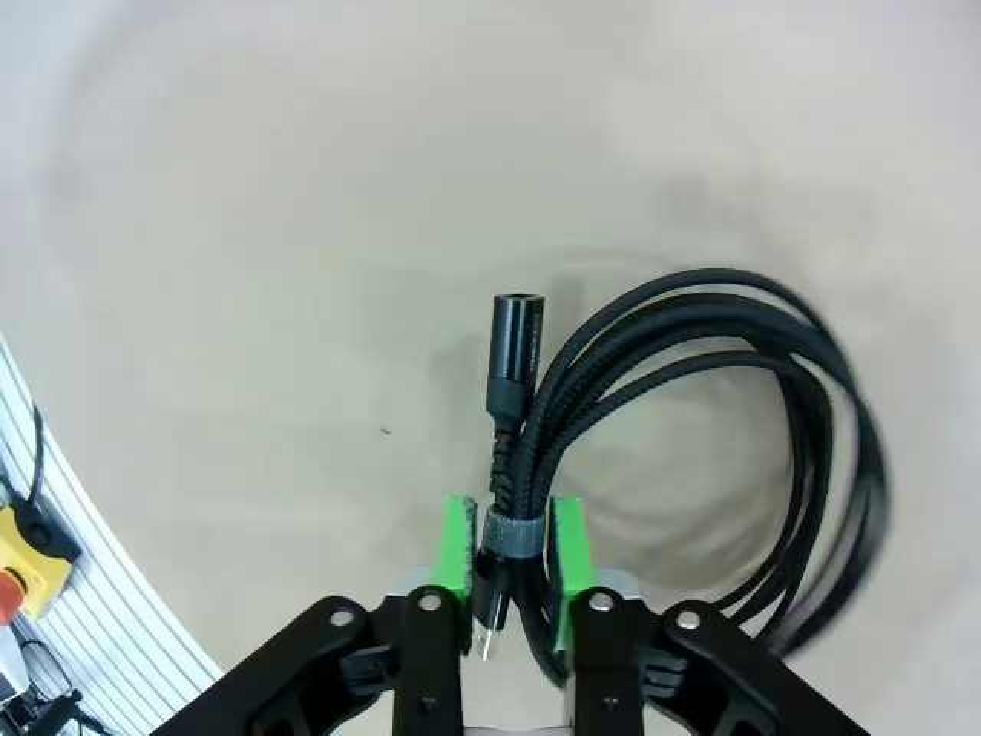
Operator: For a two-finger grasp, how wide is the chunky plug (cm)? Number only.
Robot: 1.2
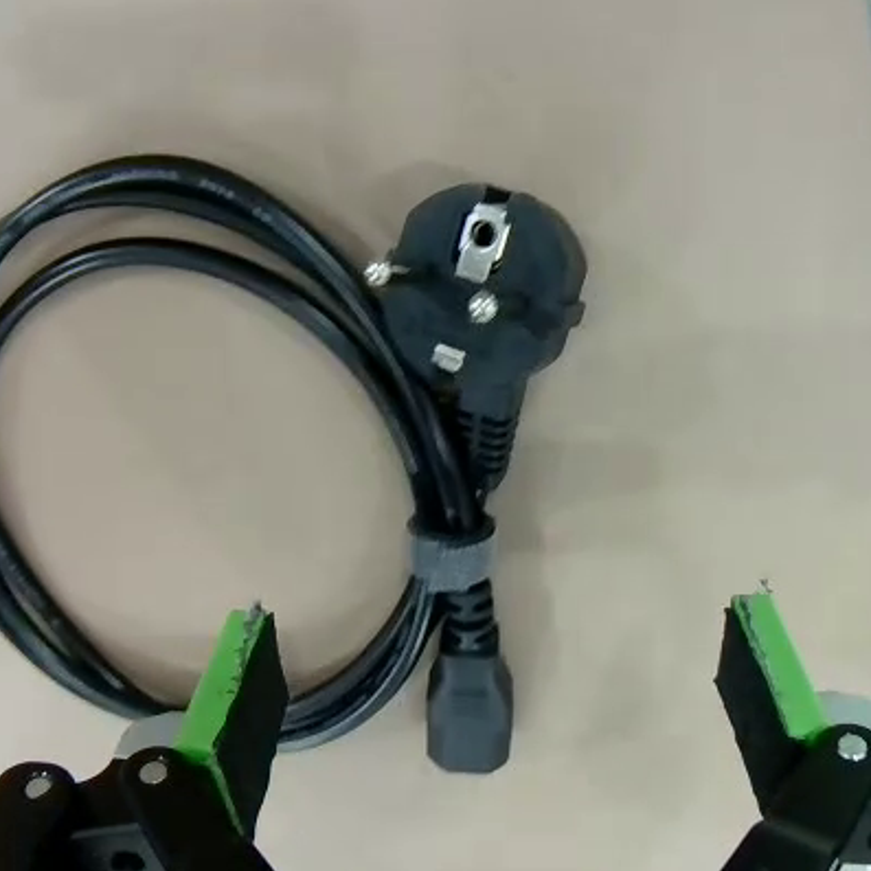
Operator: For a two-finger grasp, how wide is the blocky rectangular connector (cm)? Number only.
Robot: 2.1
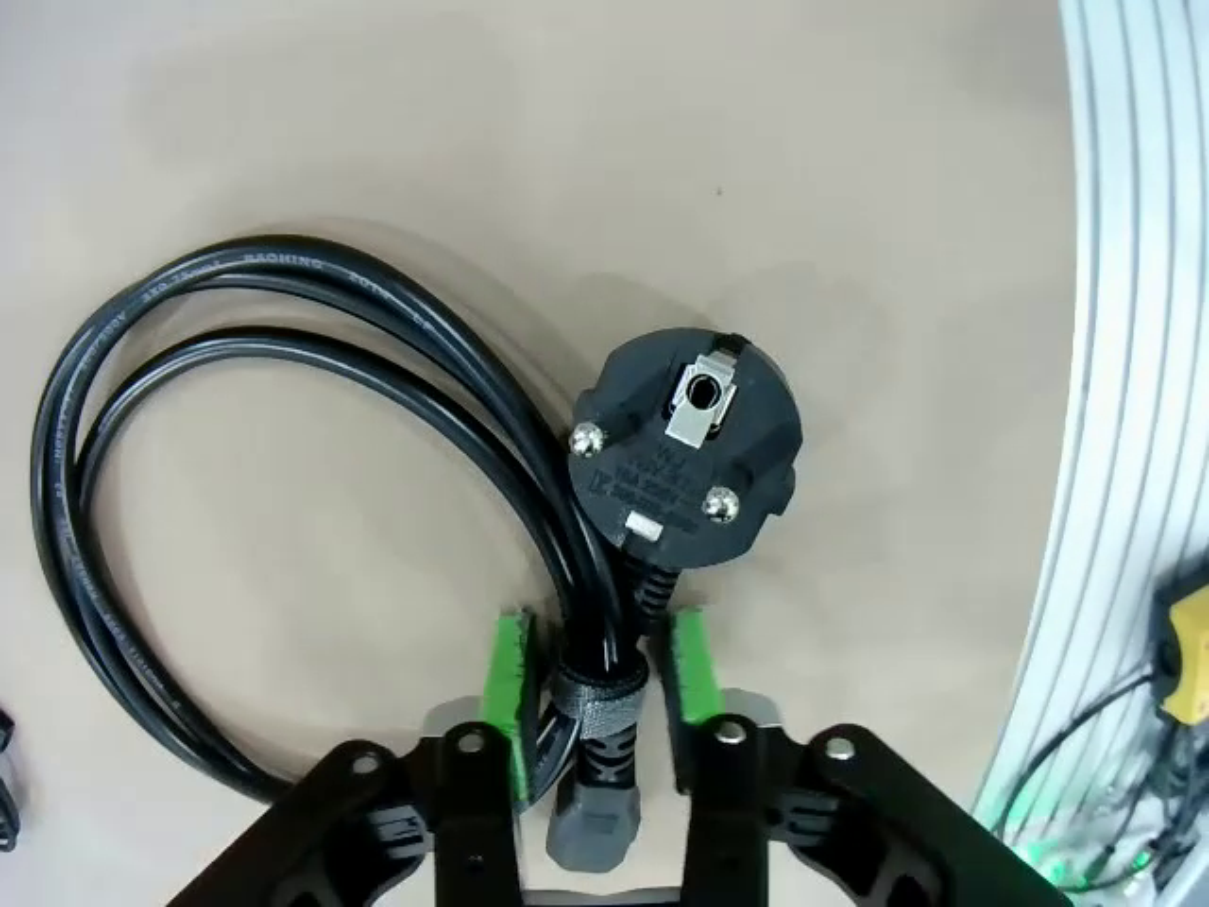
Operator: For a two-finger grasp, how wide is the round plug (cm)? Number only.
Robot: 3.5
